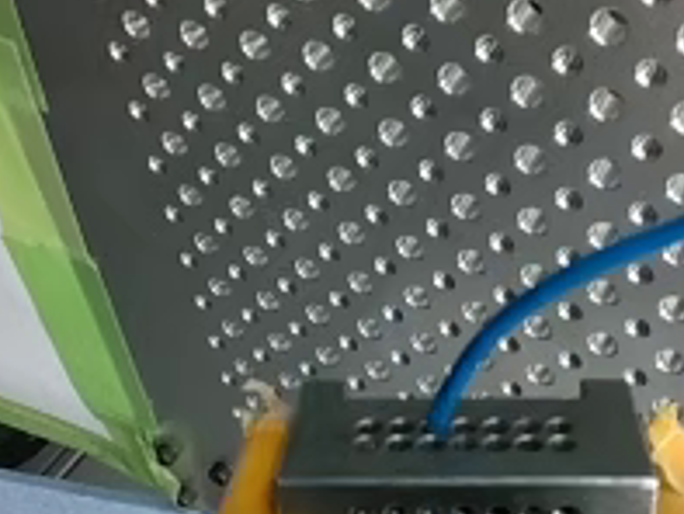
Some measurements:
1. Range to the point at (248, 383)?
40.3 cm
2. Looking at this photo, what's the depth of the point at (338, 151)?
30.0 cm
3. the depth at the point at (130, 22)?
31.3 cm
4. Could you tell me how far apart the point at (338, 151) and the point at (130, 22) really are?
7.1 cm
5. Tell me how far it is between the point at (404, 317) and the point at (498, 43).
10.9 cm
